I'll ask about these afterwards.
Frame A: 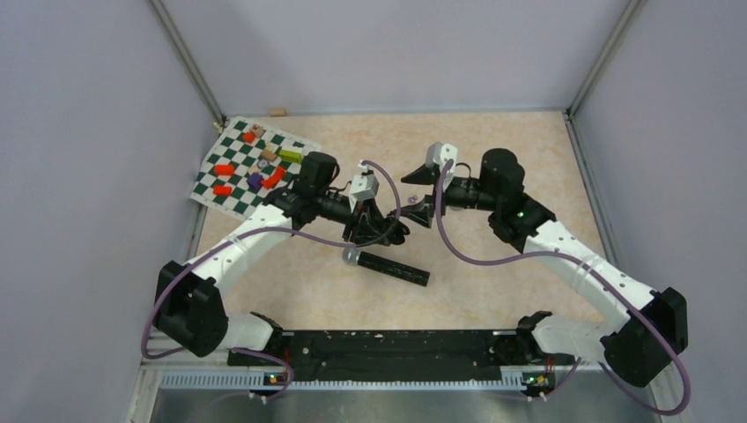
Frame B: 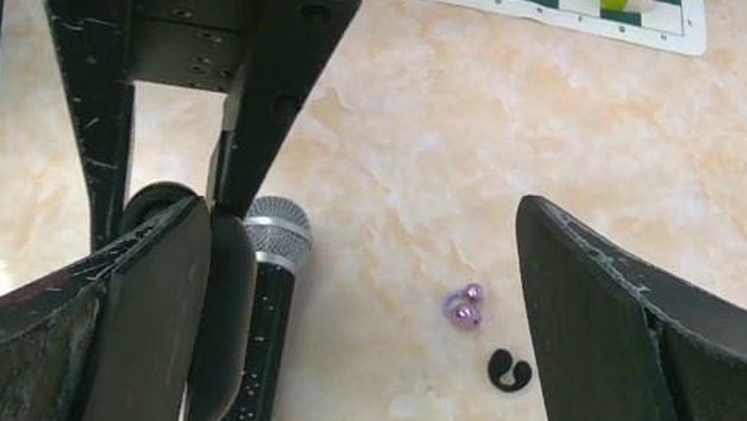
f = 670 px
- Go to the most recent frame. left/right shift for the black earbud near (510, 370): right 84 mm
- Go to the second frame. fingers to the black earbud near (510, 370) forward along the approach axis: 68 mm
